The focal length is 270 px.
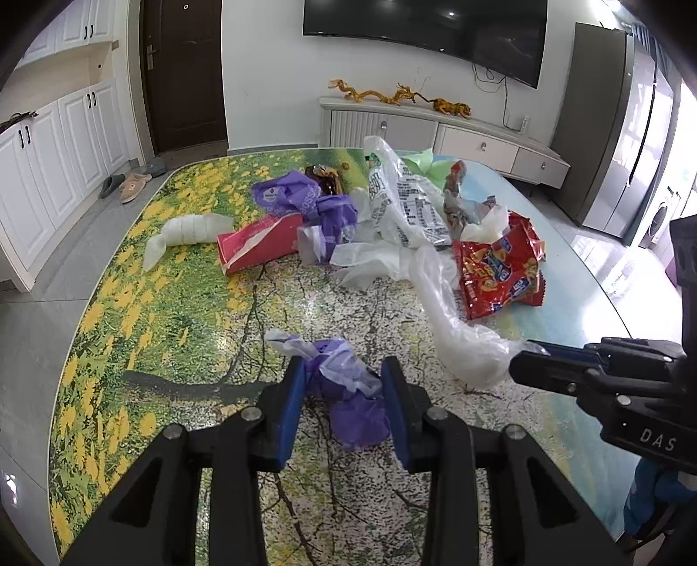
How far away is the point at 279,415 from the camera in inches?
3.09

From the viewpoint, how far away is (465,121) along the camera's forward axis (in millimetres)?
1217

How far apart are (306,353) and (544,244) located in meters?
0.325

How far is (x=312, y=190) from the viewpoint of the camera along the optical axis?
0.191 metres

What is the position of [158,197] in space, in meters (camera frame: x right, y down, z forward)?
(-0.267, -0.139, 0.298)

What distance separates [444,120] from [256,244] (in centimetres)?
149.4

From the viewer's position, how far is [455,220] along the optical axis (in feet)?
0.857

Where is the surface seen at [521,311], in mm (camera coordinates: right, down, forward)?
(151, 16, 193)

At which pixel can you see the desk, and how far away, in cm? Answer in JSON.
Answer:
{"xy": [174, 270], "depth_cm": 20.4}

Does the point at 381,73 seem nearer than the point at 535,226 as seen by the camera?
No

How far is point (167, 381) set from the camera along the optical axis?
0.139 metres

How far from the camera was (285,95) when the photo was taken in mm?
1243

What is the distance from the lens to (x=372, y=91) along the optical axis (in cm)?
119.0

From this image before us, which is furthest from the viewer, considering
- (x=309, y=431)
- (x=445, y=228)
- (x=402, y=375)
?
(x=445, y=228)

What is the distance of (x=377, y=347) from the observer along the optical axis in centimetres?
16.8

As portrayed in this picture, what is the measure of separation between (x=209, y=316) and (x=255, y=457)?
137 millimetres

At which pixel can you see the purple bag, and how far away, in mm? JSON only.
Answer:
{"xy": [349, 392], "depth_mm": 123}

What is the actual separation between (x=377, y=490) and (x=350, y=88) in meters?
1.612

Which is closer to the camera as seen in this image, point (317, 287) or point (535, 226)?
point (317, 287)
